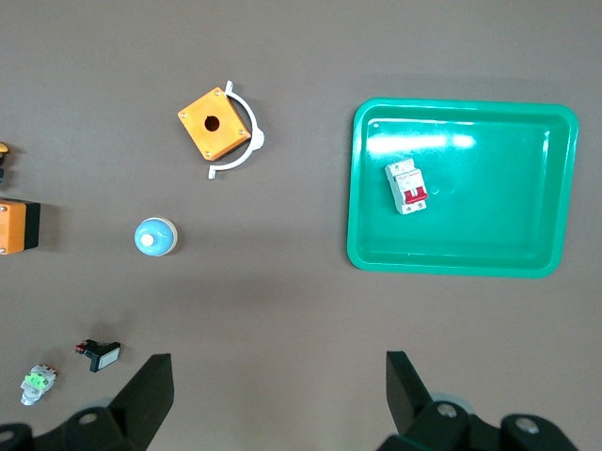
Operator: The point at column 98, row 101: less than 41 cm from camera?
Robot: no
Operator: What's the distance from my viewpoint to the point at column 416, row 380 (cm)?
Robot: 12.3
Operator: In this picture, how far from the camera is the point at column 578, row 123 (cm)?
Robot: 52.1
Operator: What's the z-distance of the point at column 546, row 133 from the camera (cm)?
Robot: 55.1
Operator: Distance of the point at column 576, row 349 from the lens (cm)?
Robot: 59.8
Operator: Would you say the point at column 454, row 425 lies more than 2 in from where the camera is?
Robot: yes
